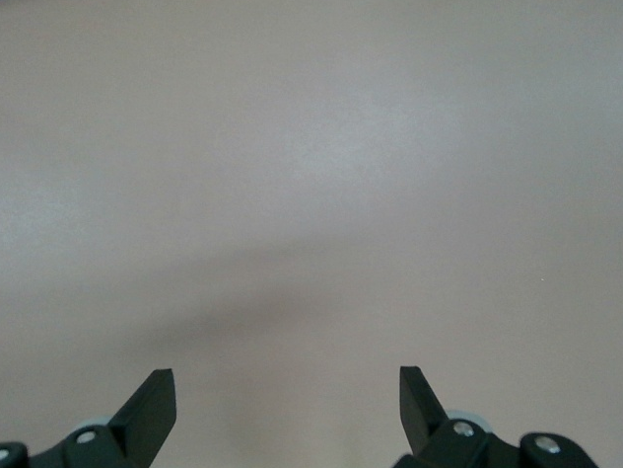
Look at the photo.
the surface at (501, 284) depth from viewpoint (mm):
631
the surface at (538, 135) distance from the surface at (157, 284) (mm):
662
camera depth of the surface at (450, 363) (mm):
644
